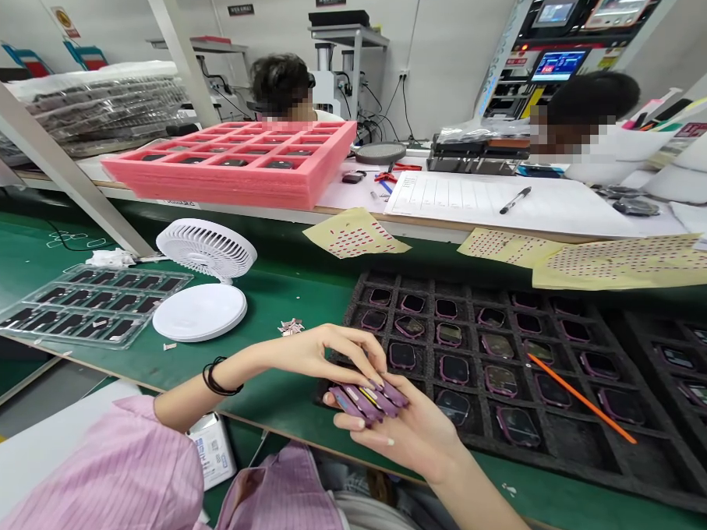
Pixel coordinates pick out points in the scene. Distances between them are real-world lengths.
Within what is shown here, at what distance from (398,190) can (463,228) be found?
0.14 m

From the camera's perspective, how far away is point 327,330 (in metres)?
0.25

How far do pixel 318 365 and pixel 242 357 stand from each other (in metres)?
0.08

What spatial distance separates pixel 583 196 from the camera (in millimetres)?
418

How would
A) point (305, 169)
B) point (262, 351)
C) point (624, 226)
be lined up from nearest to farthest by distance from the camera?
point (262, 351), point (305, 169), point (624, 226)

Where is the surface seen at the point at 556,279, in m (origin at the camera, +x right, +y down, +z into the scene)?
(0.308, 0.030, 0.407)

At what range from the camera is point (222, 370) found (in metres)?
0.24

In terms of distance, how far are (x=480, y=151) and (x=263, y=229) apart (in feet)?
2.63

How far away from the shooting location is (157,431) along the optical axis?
0.21 m

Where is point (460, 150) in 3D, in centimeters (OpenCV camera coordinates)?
(19.7, -28.5, 49.1)

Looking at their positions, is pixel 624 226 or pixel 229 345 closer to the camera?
pixel 624 226

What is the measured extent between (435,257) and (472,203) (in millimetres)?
214

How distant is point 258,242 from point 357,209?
2.655ft

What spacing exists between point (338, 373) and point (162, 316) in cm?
39.1

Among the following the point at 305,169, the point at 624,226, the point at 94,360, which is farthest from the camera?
the point at 94,360

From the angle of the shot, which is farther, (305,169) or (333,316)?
(333,316)

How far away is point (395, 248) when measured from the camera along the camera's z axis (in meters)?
0.44

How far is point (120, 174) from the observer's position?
1.130 ft

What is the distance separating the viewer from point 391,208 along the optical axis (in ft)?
1.22

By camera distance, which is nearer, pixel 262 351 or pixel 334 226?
pixel 262 351

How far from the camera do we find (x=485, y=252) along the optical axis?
1.276ft

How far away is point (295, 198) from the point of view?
0.34 meters

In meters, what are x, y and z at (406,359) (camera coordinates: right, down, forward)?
(0.079, 0.194, 0.386)
